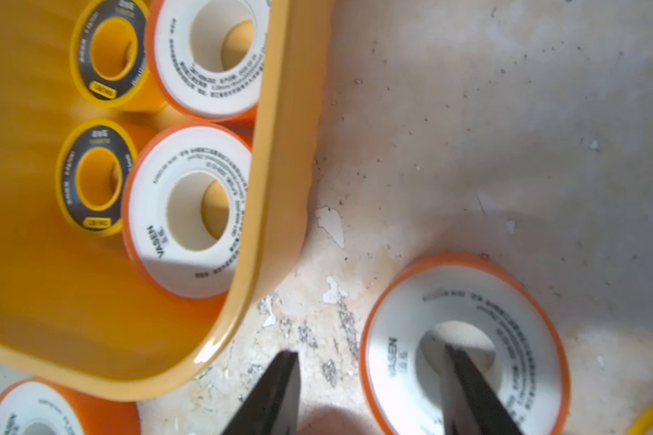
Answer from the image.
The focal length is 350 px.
Imagine arms parked at each side of the frame. Which arm, left or right, would need to stretch more to reach the black-and-yellow spool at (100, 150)?
=> Right.
Bucketing x into two bins where bin 0 is the left half, which does the black-and-yellow spool fall in, column 0 or column 1?
=> Column 0.
With 12 o'clock as straight ahead, which is closer to the direction of the orange-rimmed sealing tape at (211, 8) for a viewer at the camera looking where it looks: 3 o'clock or 9 o'clock?
=> 9 o'clock.
When adding a border on one side to centre the orange-rimmed sealing tape, which side is left without a border, left or right?
=> Right.
In a coordinate system for this image where y increases upward, would the orange-rimmed sealing tape get a higher y value than the black-and-yellow spool?
=> Yes.
Which of the orange-rimmed sealing tape or the black-and-yellow spool has the larger y coordinate if y increases downward in the image?
=> The black-and-yellow spool.
